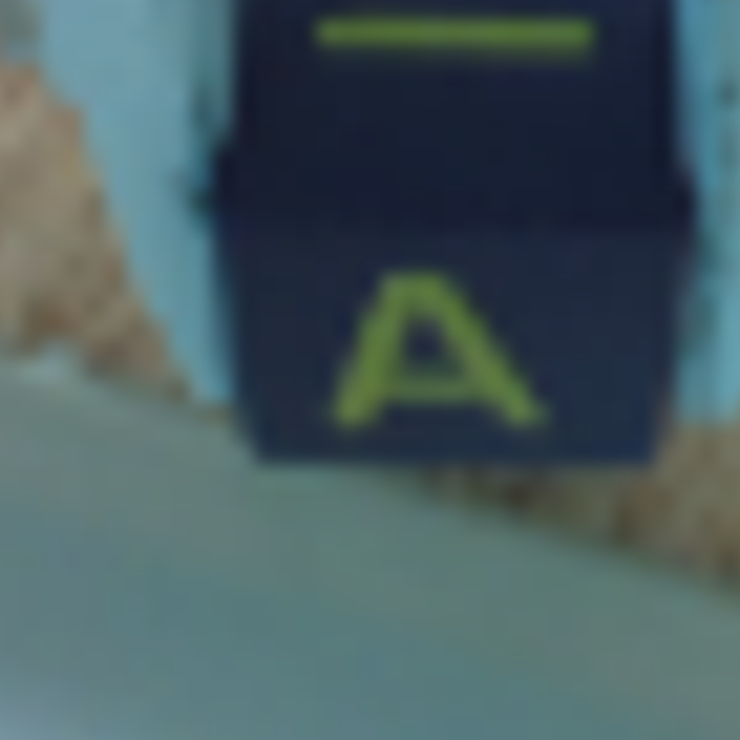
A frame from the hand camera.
distant one of the spot at pixel (95, 729), the spot at pixel (581, 687): The spot at pixel (95, 729)
distance from camera to the spot at pixel (306, 708): 331 millimetres
the spot at pixel (52, 708) behind the spot at pixel (518, 560) (depth): 89 millimetres
depth order the spot at pixel (539, 708) vs the spot at pixel (729, 539) - farther: The spot at pixel (539, 708)
the spot at pixel (52, 708) ↔ the spot at pixel (306, 708) distance: 36 millimetres
